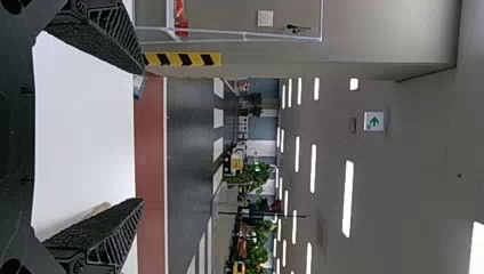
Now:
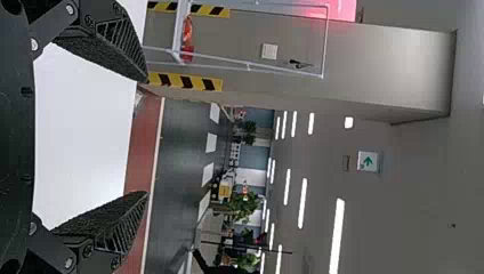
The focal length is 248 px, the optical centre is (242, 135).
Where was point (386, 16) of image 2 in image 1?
out of view
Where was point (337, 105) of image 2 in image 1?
[339, 67]
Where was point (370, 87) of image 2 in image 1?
[371, 45]
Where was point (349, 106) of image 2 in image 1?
[353, 67]
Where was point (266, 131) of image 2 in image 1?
[272, 101]
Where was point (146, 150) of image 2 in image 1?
[155, 130]
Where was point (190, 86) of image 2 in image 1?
[189, 63]
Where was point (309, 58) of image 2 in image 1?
[307, 21]
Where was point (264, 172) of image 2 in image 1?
[273, 142]
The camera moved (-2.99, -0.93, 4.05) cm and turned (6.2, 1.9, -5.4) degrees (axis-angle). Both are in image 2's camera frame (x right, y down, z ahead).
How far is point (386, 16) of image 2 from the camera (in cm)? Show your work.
Same point in image 1: out of view, so can't triangulate
Depth ≈ 320.2 cm
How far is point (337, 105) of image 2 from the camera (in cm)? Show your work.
Same point in image 1: (339, 67)
Lens distortion: small
Corrected for the turn = (339, 67) rotated by (-6.2, -1.9, 5.4) degrees = (332, 104)
Disparity in x = 332 − 337 = -5 px, too small to triangulate
Depth ≈ 224.1 cm
